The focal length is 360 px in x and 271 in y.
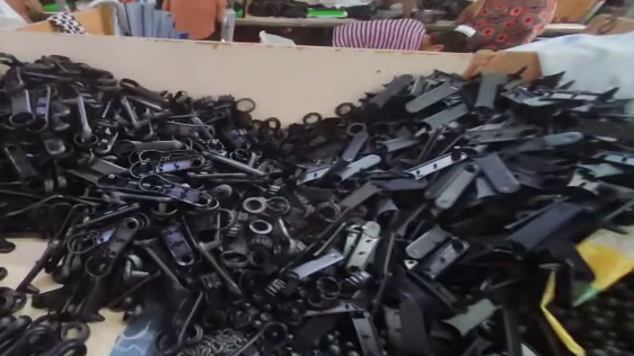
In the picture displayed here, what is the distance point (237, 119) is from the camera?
0.575m

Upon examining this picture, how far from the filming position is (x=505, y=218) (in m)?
0.486

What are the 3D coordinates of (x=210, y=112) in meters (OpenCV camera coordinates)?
(-0.165, -0.138, 0.551)

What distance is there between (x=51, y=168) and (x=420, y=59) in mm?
550

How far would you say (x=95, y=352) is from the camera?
1.005ft

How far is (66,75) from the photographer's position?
429mm

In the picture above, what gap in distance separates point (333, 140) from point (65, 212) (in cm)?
42.5

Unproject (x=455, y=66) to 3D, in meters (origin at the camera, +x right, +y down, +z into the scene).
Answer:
(0.171, -0.201, 0.603)

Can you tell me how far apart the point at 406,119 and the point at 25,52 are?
586mm

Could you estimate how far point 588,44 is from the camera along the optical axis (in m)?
0.617

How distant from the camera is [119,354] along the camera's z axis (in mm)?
312

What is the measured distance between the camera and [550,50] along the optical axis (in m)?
0.616

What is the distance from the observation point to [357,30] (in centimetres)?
243.3

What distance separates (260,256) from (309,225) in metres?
0.079

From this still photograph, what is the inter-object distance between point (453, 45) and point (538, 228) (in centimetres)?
212.9

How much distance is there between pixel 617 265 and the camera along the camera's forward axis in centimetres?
44.2

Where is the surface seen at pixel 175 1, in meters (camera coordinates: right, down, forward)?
(-0.812, -1.395, 2.029)

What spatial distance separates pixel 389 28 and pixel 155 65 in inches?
84.98
